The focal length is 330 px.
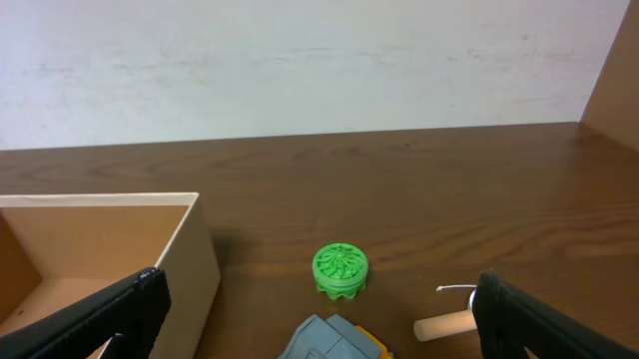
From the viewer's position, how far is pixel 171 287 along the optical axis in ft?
0.70

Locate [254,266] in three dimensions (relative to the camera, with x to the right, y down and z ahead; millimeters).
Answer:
(-64, 91, 332)

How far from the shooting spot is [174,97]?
0.57m

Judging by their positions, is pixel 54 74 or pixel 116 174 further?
pixel 54 74

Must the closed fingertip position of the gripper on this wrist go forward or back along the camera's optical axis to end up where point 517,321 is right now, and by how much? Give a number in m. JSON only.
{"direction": "back", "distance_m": 0.020}

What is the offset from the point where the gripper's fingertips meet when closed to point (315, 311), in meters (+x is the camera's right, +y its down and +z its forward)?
(-0.001, 0.083, 0.189)

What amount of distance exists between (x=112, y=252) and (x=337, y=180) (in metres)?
0.29

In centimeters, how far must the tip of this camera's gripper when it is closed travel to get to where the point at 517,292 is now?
5.2

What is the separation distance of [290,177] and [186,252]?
25.6 centimetres

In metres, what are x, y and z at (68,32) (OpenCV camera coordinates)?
(-0.395, -0.232, 0.510)

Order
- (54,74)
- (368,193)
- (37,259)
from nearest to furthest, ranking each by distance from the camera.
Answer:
(37,259) → (368,193) → (54,74)

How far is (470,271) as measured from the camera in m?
0.32

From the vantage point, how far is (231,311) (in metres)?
0.29

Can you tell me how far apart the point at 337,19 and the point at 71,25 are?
1.381 feet

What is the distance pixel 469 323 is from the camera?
25.7 centimetres

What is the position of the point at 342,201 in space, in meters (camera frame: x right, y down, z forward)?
(0.035, 0.031, 0.426)

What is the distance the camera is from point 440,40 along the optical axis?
0.54 meters

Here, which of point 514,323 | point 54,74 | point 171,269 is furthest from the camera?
point 54,74

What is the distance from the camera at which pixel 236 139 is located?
1.997 ft

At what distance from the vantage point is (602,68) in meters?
0.58

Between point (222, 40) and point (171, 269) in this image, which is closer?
point (171, 269)

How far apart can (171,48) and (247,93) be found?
5.47 inches

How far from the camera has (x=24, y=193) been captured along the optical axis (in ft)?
1.53

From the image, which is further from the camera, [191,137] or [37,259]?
[191,137]

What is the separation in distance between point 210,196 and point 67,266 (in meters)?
0.17

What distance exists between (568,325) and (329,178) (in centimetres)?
41.8

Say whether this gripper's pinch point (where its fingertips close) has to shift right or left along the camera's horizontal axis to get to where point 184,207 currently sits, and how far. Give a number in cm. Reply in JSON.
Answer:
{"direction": "left", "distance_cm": 11.0}
